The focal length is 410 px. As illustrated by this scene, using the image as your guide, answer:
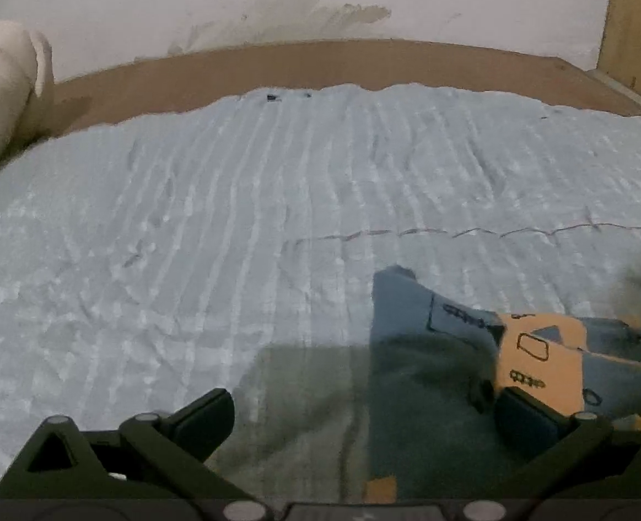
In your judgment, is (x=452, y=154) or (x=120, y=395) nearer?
(x=120, y=395)

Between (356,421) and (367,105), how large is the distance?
354mm

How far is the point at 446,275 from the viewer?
21.8 cm

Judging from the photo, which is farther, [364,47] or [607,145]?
[364,47]

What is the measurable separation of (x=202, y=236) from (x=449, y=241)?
157 millimetres

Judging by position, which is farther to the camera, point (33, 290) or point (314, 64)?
point (314, 64)

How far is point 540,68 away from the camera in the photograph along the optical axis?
0.85 m

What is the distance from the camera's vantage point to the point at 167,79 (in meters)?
0.82

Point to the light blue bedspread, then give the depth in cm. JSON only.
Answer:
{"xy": [252, 221], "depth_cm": 27.0}

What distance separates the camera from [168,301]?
0.22 m

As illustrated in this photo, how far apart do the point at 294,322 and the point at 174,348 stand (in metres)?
0.06

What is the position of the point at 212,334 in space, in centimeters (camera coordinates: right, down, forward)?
(-5.3, 3.5, 19.4)

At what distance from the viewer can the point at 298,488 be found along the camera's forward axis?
0.414 feet

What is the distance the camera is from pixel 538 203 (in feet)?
0.87

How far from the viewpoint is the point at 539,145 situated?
328mm

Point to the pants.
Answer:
[538, 354]

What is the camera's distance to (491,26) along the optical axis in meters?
1.01

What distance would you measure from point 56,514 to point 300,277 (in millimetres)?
181

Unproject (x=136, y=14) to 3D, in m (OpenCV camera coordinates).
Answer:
(-0.578, -0.758, 1.001)
